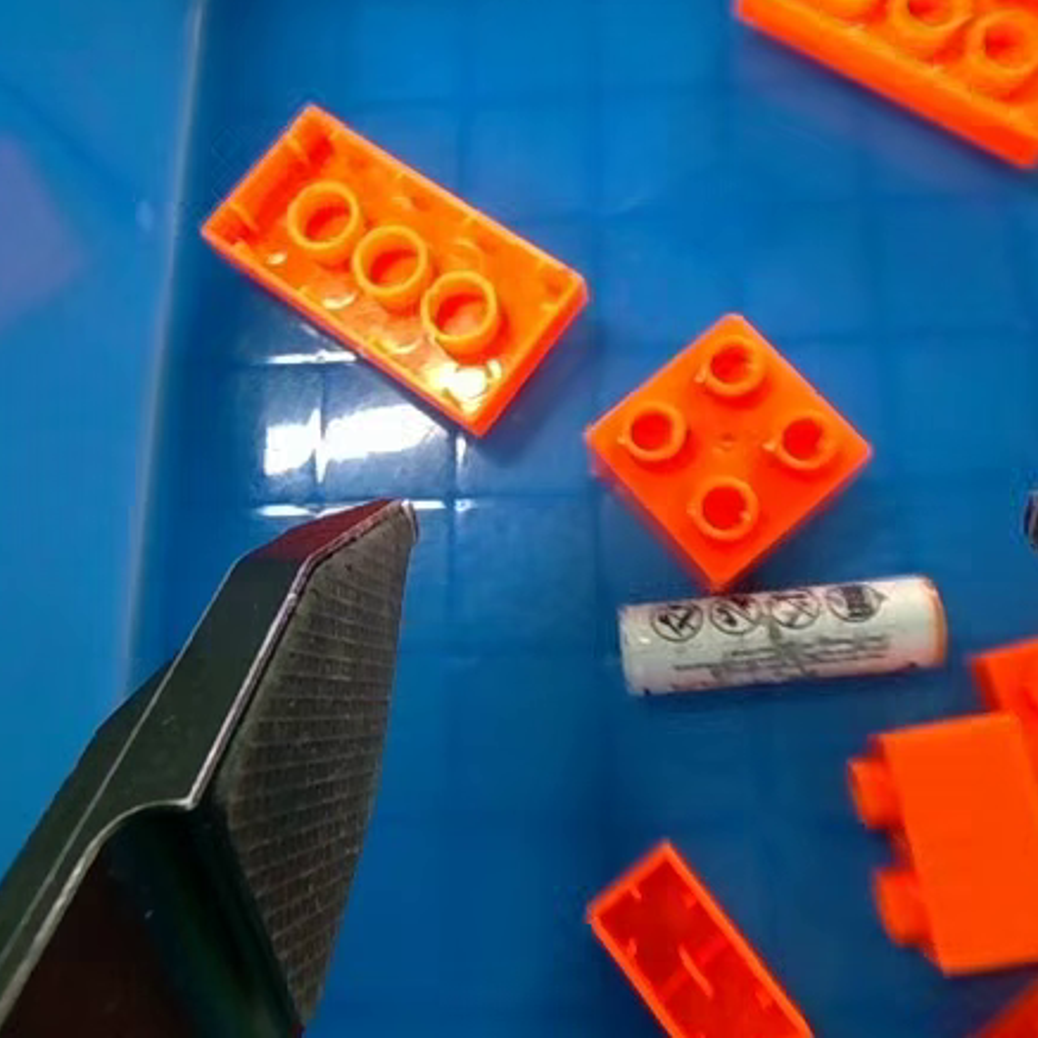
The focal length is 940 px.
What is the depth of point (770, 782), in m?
0.143
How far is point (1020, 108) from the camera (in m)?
0.163
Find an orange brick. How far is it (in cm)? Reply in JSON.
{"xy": [362, 243], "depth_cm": 15.6}
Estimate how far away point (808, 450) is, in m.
0.142
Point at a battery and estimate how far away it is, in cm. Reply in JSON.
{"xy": [846, 628], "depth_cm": 13.7}
